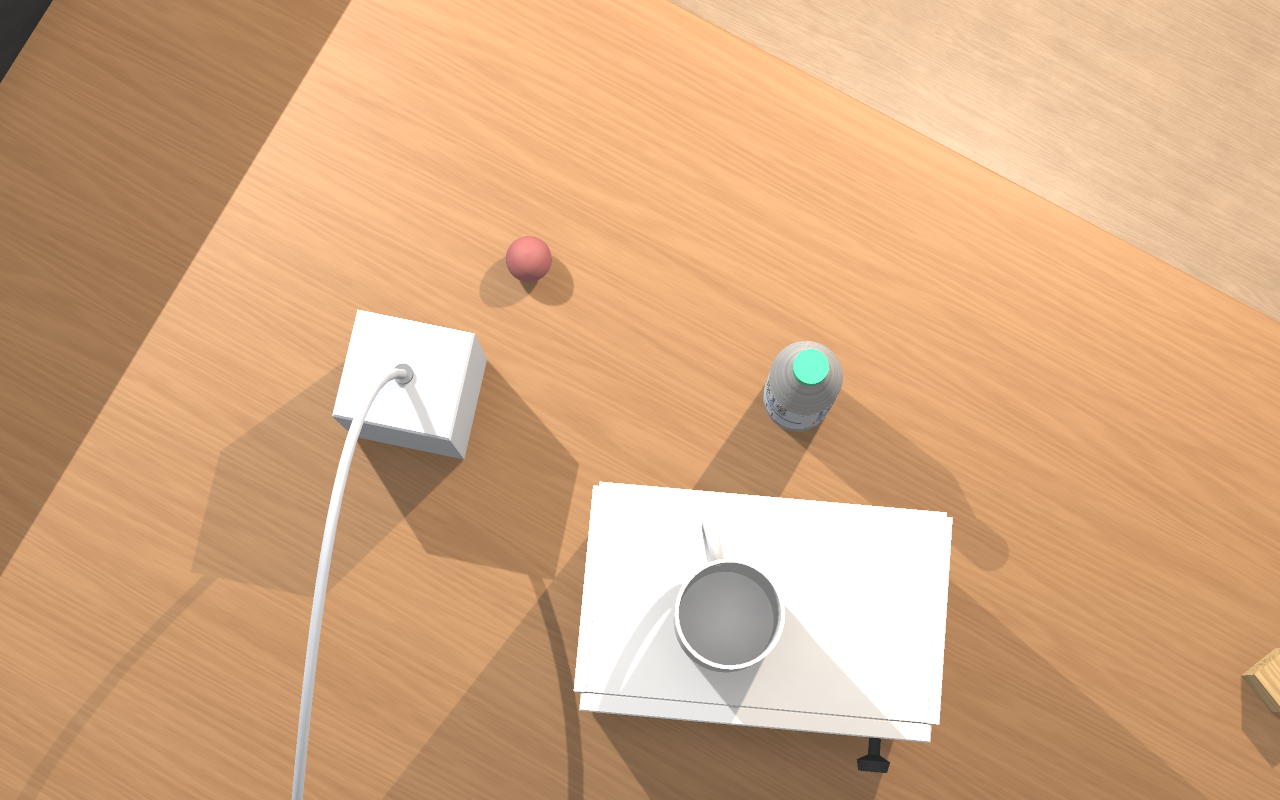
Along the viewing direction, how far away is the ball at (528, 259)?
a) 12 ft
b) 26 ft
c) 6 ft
c
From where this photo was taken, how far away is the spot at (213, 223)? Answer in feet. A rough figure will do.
6 ft.
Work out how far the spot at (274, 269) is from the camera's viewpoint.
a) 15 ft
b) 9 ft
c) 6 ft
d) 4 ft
c
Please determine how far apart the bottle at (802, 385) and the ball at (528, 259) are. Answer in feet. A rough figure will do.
1 ft.
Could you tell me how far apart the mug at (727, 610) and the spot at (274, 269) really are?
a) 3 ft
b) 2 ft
b
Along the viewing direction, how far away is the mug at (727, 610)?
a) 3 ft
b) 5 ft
b
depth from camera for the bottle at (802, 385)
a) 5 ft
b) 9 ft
a
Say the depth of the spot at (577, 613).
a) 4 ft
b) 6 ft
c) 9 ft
b
